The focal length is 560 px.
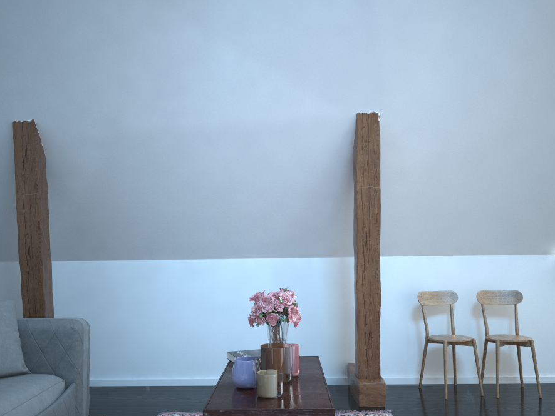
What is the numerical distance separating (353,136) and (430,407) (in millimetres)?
1799

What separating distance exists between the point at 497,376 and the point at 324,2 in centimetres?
266

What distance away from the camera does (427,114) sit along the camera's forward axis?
3538 mm

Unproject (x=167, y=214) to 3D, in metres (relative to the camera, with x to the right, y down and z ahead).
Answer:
(-0.80, 0.05, 4.01)

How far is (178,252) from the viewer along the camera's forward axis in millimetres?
4221

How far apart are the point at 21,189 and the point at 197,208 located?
1164 millimetres

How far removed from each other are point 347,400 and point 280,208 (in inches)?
54.4

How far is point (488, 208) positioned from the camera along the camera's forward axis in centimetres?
397

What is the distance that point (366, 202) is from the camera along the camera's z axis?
358 centimetres

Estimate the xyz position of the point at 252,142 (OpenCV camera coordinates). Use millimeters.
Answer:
(-167, -433, 3659)

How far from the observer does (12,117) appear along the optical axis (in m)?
3.55

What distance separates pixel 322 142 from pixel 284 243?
89 centimetres

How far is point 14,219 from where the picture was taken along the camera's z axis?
4.04 meters

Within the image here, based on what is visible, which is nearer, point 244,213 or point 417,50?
point 417,50

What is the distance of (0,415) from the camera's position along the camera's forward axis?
96.8 inches

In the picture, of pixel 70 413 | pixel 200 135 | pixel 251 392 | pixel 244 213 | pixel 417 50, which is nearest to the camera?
pixel 251 392

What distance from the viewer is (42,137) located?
143 inches

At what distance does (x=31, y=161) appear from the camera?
11.8 ft

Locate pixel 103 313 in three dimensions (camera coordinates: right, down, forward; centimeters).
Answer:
(-134, 81, 424)

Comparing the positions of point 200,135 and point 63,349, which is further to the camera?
point 200,135

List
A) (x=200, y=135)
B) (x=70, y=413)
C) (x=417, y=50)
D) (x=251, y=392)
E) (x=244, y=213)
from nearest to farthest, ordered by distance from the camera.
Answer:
(x=251, y=392), (x=70, y=413), (x=417, y=50), (x=200, y=135), (x=244, y=213)

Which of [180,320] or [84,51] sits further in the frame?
[180,320]

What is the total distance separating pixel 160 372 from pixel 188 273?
780 mm
